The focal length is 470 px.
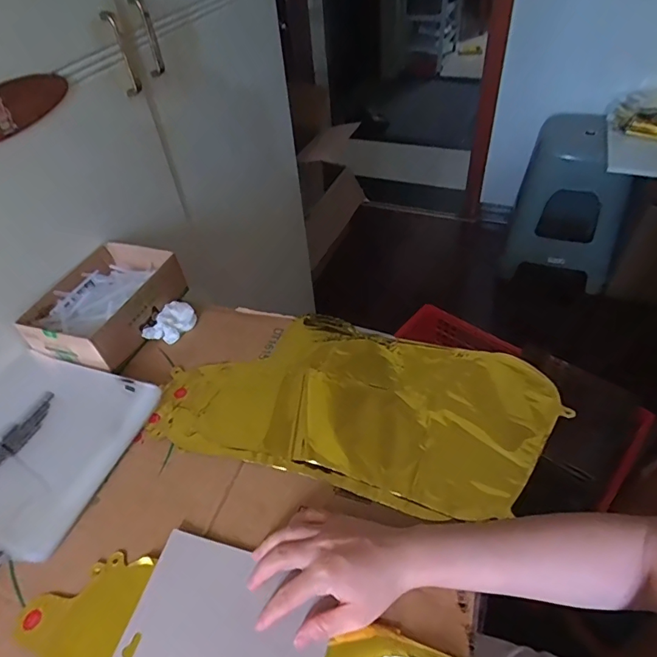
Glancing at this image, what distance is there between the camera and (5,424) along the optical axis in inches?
21.24

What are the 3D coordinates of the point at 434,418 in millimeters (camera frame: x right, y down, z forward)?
(117, 100, 516)

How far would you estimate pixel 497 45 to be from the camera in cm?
153.2

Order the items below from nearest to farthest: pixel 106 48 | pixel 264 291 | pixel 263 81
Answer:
pixel 106 48 < pixel 263 81 < pixel 264 291

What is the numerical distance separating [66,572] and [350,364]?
13.75 inches

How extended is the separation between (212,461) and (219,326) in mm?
215

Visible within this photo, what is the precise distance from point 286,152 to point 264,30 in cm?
28.4

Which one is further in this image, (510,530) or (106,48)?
(106,48)

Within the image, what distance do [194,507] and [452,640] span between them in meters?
0.257

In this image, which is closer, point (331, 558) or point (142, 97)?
point (331, 558)

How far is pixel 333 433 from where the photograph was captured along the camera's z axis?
499mm

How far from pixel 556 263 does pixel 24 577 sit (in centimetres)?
201.4

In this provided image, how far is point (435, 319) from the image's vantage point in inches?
40.07

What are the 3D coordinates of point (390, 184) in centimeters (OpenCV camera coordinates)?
(34.5, -79.7, 258.3)

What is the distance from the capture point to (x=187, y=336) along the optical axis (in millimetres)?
640

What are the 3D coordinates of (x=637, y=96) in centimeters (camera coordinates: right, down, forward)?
(114.5, -85.9, 172.6)

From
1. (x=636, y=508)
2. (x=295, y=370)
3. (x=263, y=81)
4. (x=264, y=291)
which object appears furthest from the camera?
(x=264, y=291)

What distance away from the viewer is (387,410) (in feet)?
1.719

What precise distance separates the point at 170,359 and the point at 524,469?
0.440 metres

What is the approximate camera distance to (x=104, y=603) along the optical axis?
0.405m

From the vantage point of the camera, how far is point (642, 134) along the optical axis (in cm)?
182.6

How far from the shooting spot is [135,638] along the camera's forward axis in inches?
15.00

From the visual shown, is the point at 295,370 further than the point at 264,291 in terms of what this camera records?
No
